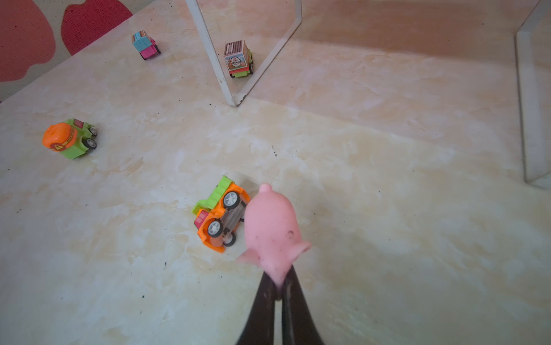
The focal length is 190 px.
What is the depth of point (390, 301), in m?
0.124
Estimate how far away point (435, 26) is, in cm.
26.4
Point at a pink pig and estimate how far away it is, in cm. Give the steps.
Pixel: (274, 242)
Opposite edges: (244, 216), (299, 254)
Size in the image = sqrt((299 - 244)**2 + (254 - 216)**2) = 67 px
Actual size ~ 3.2 cm
Distance from the camera = focal length * actual size / size in the image = 190 * 3.2 / 67 = 9.1 cm
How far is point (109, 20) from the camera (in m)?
0.490
